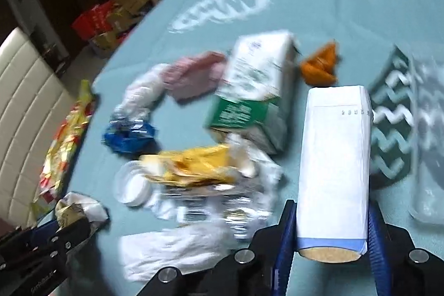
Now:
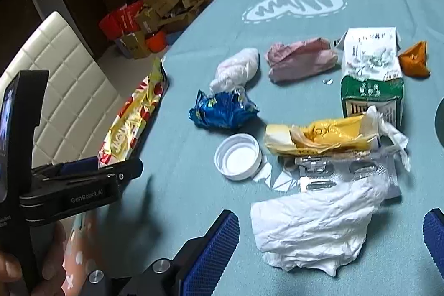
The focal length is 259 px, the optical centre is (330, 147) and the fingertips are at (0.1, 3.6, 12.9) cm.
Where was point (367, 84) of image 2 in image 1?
[237, 107]
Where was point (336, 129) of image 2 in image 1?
[203, 159]
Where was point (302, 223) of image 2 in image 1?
[151, 261]
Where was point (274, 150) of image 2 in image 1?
[151, 181]
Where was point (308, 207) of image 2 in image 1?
[152, 247]
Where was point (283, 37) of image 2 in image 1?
[196, 48]
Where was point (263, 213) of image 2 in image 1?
[126, 248]
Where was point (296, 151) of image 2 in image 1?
[168, 182]
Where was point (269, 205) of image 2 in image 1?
[129, 240]
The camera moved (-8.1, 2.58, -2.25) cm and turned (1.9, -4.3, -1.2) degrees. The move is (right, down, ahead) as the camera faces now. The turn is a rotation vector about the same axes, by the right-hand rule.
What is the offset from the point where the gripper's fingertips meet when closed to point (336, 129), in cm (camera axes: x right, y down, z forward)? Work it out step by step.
Match in image 1: (203, 159)
Lens distortion: too large to triangulate
Depth by eye ~ 19.1 cm
Right of the camera = (x - centre x) * depth / focal length = (336 - 330) * 19.1 / 259 = 0.4 cm
Down from the camera = (y - centre y) * depth / focal length = (129 - 147) * 19.1 / 259 = -1.3 cm
Offset = (right, down, depth) - fingertips = (0.4, -1.3, 19.1) - (0.1, 3.6, 12.9) = (0.3, -4.9, 6.2) cm
Would closing now pinch that exact spot? no
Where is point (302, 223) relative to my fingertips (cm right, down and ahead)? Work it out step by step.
Match in image 1: (151, 261)
Lens distortion: too large to triangulate
Depth by eye ~ 14.0 cm
Right of the camera = (x - centre x) * depth / focal length = (302 - 330) * 14.0 / 259 = -1.5 cm
Down from the camera = (y - centre y) * depth / focal length = (223 - 147) * 14.0 / 259 = 4.1 cm
Offset = (right, down, depth) - fingertips = (-1.5, 4.1, 14.0) - (0.1, 3.6, 12.9) = (-1.6, 0.5, 1.1) cm
Would closing now pinch that exact spot? maybe
